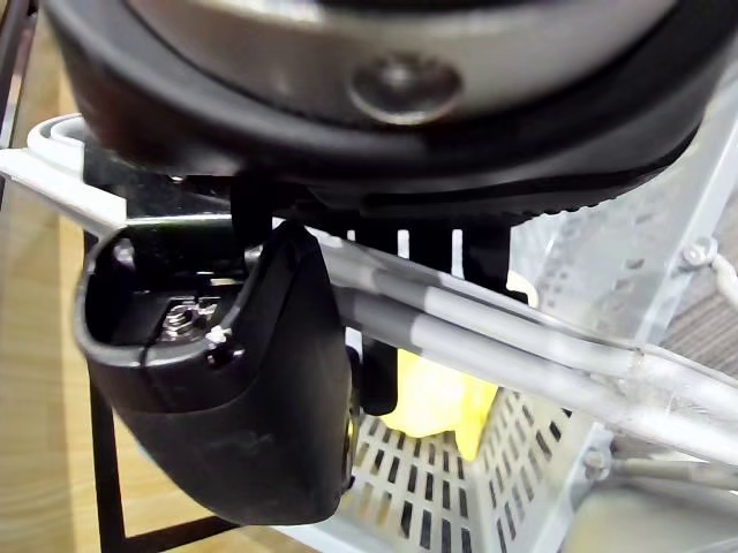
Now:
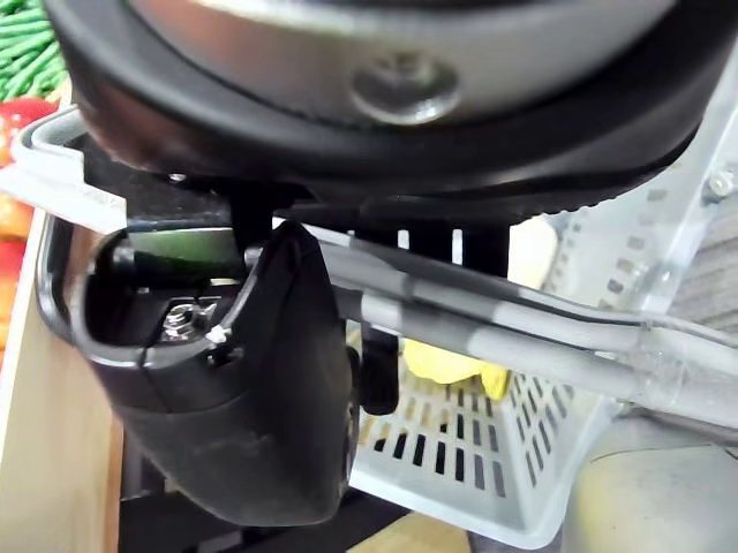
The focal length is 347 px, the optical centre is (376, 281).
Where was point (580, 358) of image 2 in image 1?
moved
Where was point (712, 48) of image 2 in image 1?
on the gripper
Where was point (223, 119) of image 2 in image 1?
moved
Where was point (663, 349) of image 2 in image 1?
moved
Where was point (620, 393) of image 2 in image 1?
moved
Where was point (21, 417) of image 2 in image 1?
out of view
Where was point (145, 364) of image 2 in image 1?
on the gripper
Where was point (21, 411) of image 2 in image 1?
out of view
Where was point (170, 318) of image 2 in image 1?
on the gripper
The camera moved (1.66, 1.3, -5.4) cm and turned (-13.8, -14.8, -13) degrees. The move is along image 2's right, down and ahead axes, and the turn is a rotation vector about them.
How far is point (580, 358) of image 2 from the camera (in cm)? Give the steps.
Match in image 1: it moved, so can't triangulate
Estimated depth ≈ 7.6 cm
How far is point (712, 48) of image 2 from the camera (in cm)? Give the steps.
Match in image 1: it moves with the camera, so can't triangulate
Estimated depth ≈ 4.3 cm
